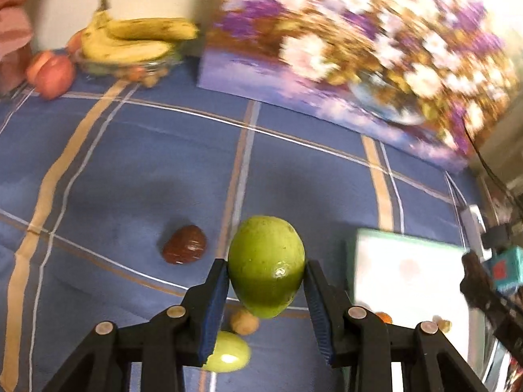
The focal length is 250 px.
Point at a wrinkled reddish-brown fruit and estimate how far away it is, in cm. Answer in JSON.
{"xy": [185, 249], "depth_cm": 21.2}
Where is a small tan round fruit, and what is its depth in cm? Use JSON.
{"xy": [244, 323], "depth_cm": 19.7}
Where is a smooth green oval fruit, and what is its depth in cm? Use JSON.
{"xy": [267, 265], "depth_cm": 10.2}
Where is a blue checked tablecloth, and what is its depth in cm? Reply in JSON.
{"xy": [119, 167], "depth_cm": 25.1}
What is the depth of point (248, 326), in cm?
19.7
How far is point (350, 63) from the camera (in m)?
0.307
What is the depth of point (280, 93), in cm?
35.4
